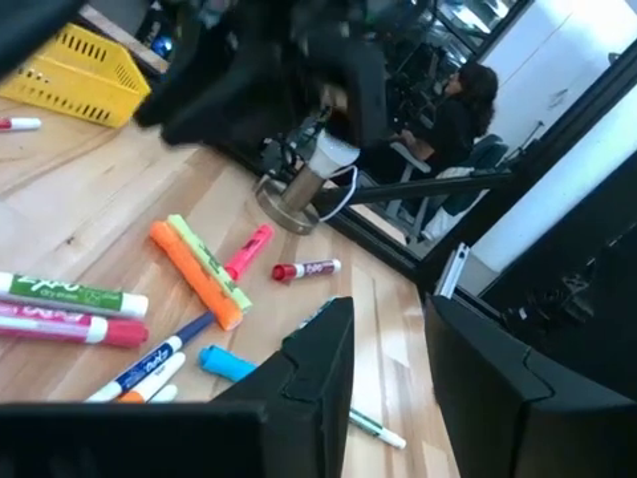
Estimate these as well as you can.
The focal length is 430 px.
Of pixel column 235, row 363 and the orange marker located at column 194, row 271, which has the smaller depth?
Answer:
It's pixel column 235, row 363.
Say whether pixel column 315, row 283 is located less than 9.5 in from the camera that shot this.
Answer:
Nope.
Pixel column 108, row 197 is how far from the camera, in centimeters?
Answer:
Pixel column 108, row 197 sits about 41.4 cm away.
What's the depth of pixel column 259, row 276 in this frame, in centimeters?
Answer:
Looks like 46.8 cm.
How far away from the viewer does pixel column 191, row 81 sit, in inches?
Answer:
Approximately 10.7 in.
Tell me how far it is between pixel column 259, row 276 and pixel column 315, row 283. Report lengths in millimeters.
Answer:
Somewhere around 85 mm.
